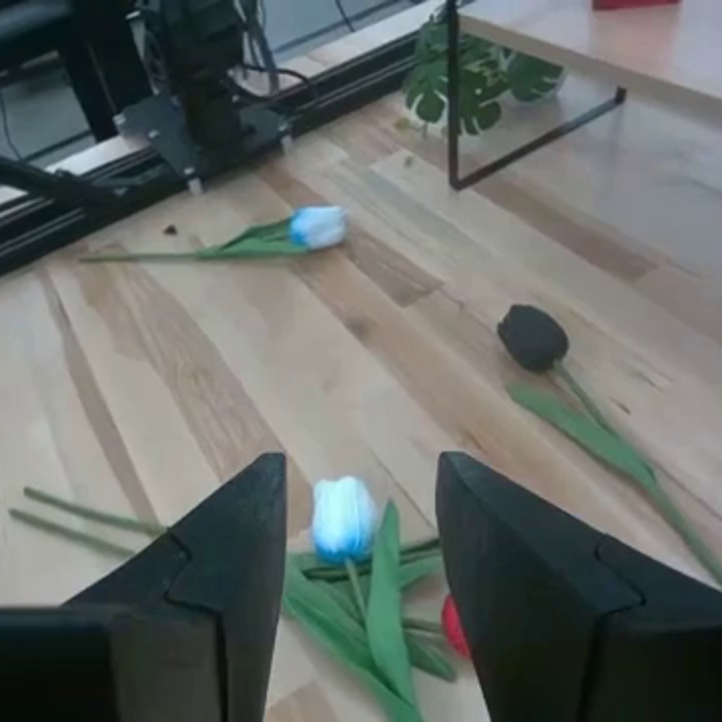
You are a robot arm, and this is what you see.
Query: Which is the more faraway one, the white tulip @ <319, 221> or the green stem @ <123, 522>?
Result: the white tulip
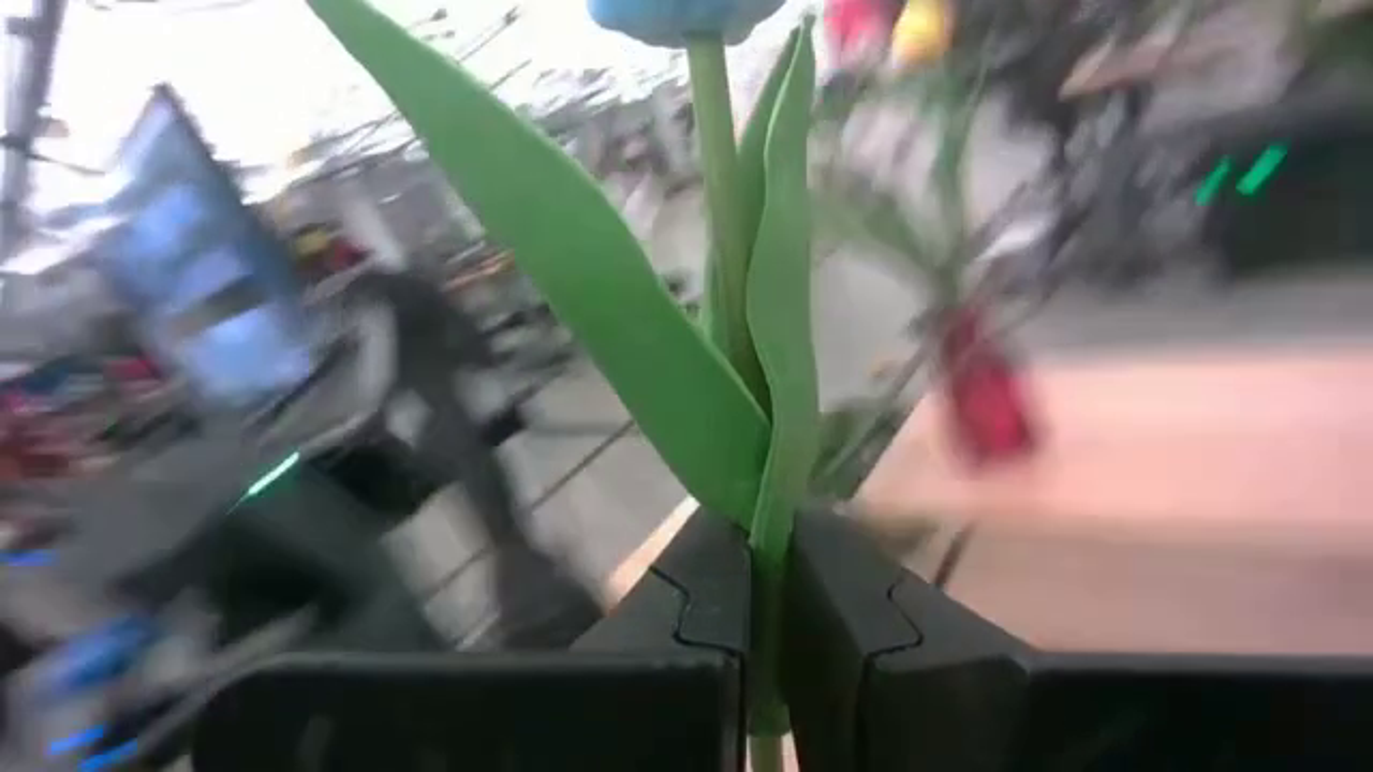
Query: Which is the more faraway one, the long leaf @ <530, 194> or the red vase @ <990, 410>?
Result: the red vase
